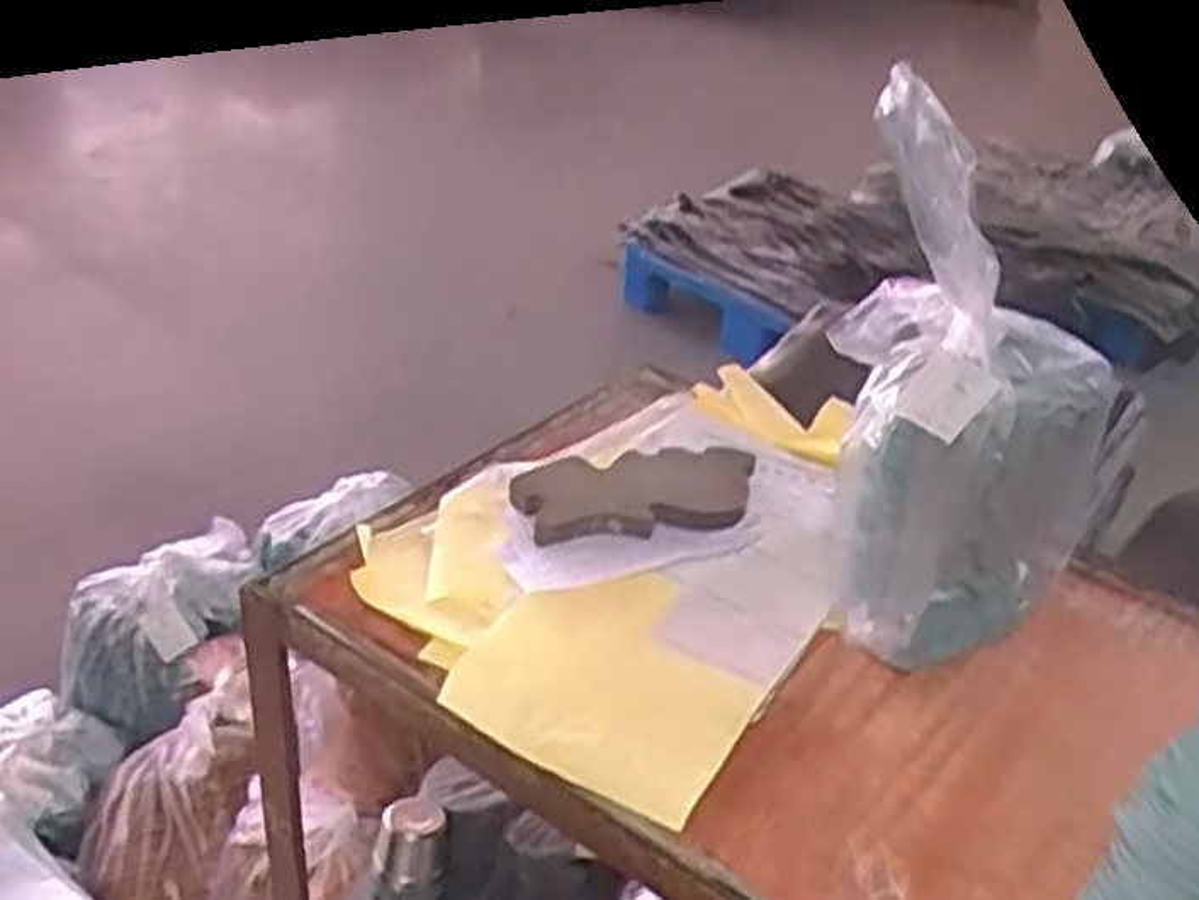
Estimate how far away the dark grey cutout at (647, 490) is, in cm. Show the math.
Endpoints: (510, 504), (749, 486)
Physical size ~ 20.0 cm
Size in the image = sqrt((749 - 510)**2 + (504 - 486)**2) = 240 px
Focal length ~ 1260 px
Distance from the camera = focal length * physical size / size in the image = 1260 * 20.0 / 240 = 105.0 cm
